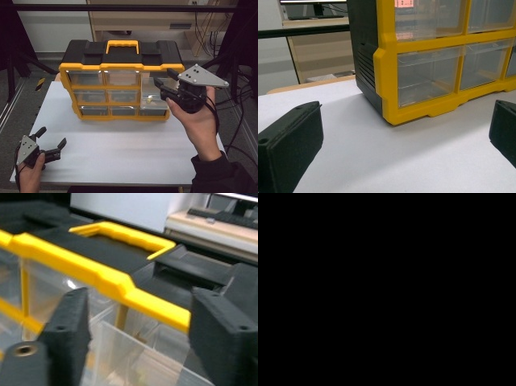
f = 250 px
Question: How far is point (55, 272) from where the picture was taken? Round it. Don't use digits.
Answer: twenty-three centimetres

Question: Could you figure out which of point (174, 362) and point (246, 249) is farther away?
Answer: point (246, 249)

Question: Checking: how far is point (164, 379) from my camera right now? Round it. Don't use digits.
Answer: seventeen centimetres

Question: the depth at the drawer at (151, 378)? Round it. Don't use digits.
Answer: seventeen centimetres

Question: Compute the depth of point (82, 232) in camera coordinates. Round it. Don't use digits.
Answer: thirty centimetres

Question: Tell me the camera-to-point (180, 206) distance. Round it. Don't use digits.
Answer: one hundred fifty-three centimetres

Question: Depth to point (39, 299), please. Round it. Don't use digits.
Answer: twenty-seven centimetres

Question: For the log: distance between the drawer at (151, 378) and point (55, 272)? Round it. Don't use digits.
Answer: twelve centimetres

